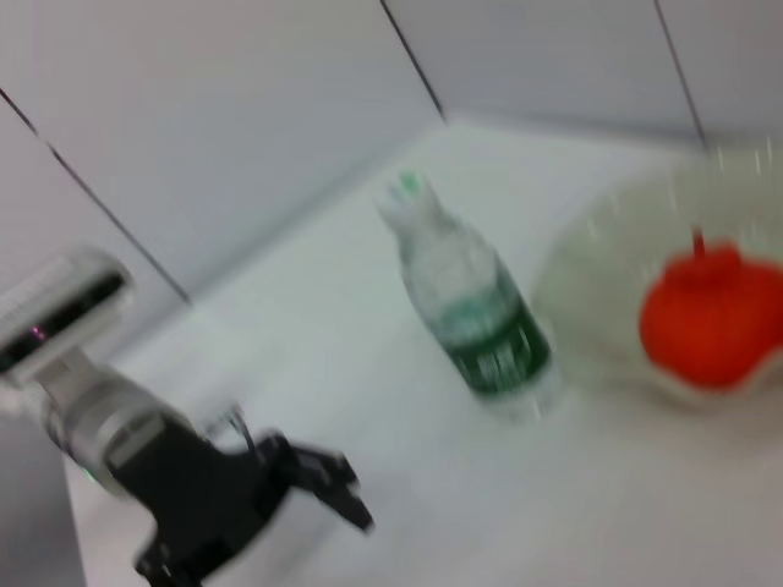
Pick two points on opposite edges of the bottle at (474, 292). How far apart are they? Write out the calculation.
Actual size ≈ 5.9 cm
Edge pixels: (425, 324), (509, 270)
Size in pixels = √((509 - 425)² + (324 - 270)²) = 100 px
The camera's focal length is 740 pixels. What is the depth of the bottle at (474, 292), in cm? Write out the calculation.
Depth = focal length × actual size / size in pixels = 740 × 5.9 / 100 = 43.7 cm
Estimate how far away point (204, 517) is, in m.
0.37
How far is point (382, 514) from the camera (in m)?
0.48
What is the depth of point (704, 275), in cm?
39.7
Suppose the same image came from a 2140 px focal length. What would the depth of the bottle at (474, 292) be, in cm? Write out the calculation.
Depth = focal length × actual size / size in pixels = 2140 × 5.9 / 100 = 126.3 cm
